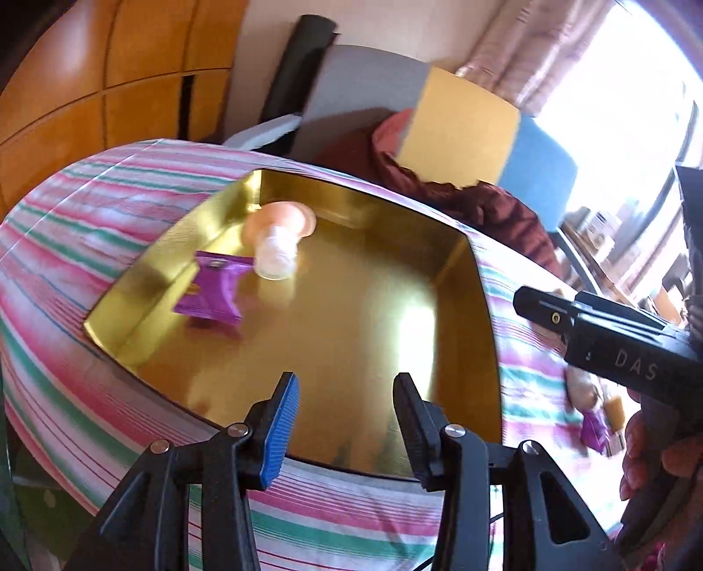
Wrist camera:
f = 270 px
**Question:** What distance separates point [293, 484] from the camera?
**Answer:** 5.4 inches

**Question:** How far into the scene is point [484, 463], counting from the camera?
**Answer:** 2.3 inches

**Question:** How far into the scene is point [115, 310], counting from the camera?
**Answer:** 5.7 inches

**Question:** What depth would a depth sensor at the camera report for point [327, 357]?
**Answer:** 8.2 inches

